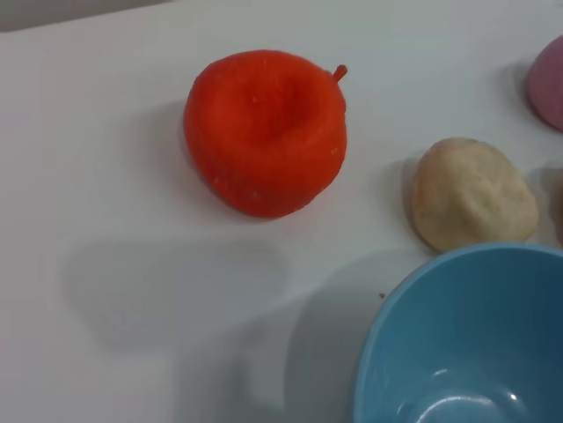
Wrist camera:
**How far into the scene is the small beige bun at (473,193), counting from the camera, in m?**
roughly 0.267 meters

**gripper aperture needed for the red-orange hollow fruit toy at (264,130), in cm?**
roughly 7.8 centimeters

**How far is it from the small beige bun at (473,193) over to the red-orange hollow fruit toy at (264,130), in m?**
roughly 0.109 meters

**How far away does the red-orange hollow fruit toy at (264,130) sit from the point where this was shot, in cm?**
roughly 24.8 centimeters

